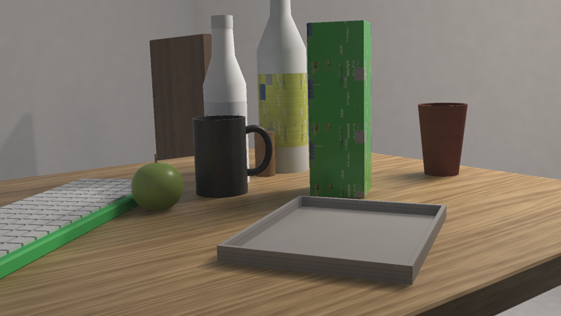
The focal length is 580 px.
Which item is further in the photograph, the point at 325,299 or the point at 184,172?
the point at 184,172

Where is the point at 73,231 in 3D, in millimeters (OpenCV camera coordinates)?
(-200, 71, 566)

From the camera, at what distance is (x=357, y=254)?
0.495 meters

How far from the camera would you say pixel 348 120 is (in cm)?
70.1

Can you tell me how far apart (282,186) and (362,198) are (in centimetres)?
12.7

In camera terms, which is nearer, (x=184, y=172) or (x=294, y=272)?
(x=294, y=272)

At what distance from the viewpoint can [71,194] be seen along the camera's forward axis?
2.290 ft

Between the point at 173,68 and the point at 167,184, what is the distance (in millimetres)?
1602

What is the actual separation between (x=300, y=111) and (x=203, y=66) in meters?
1.188

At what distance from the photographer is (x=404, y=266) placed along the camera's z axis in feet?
1.418

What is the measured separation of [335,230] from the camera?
1.862 feet

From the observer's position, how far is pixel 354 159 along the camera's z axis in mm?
706

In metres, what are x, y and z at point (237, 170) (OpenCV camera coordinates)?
(-0.054, 0.016, 0.739)

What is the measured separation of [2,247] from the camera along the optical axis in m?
0.495

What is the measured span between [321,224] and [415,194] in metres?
0.184

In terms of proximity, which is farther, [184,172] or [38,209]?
[184,172]

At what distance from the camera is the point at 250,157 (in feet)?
3.447
